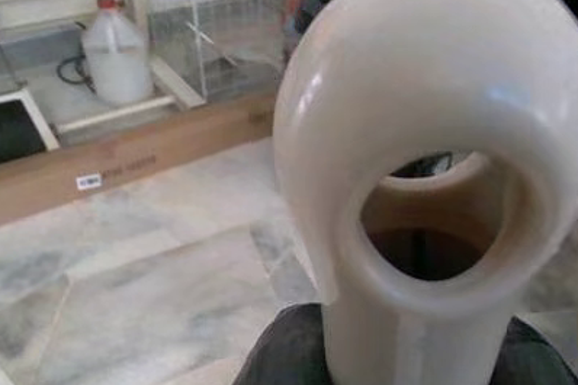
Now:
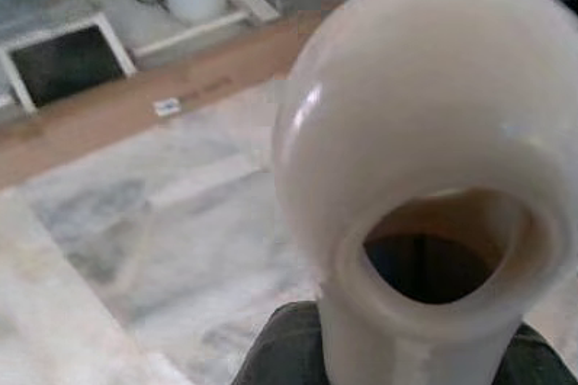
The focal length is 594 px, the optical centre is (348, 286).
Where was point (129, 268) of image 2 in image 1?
[41, 340]
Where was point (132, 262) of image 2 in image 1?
[44, 334]
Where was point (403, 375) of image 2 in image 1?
moved
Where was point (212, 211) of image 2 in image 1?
[132, 284]
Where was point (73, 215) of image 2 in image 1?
out of view
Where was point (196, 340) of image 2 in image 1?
out of view
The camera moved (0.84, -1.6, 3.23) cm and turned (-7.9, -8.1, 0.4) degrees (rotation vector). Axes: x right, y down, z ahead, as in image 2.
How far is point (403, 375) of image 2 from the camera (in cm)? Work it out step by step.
In image 1: it moved, so can't triangulate
Depth ≈ 6.3 cm
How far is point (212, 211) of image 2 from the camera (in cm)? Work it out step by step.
In image 1: (132, 284)
Lens distortion: small
Corrected for the turn = (132, 284) rotated by (7.9, 8.1, -0.4) degrees = (221, 204)
Shift in x = 221 − 212 = 9 px, too small to triangulate
Depth ≈ 112.4 cm
